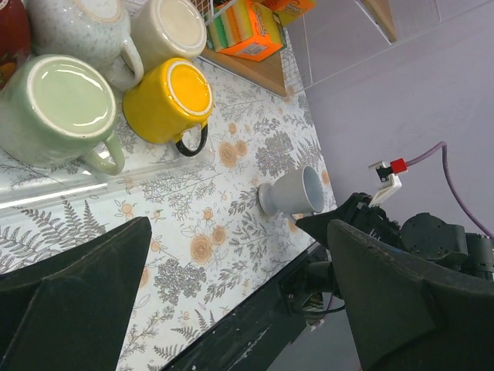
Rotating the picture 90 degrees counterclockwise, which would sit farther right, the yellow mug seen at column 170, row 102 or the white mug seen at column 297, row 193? The white mug
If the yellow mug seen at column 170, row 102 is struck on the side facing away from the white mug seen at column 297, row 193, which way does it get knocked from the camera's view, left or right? Right
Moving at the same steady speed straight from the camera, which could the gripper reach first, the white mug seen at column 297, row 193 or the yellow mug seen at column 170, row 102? The yellow mug
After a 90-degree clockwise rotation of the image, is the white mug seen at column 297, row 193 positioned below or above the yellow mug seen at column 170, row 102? Below
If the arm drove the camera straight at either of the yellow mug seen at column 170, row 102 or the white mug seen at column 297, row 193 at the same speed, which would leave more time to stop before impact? The white mug
